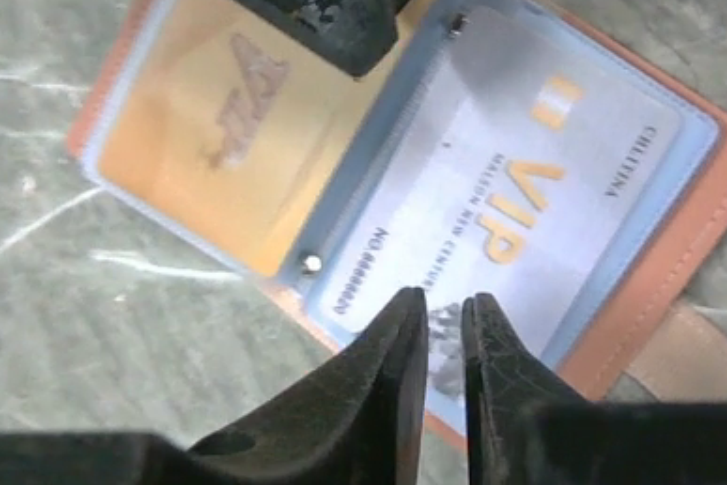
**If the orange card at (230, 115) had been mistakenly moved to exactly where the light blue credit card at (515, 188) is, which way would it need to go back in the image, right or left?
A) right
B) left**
B

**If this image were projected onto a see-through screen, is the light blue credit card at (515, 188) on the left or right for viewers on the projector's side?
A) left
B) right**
B

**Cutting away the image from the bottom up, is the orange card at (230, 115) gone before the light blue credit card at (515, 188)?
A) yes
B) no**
B

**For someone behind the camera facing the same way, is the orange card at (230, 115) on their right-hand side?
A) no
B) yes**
A

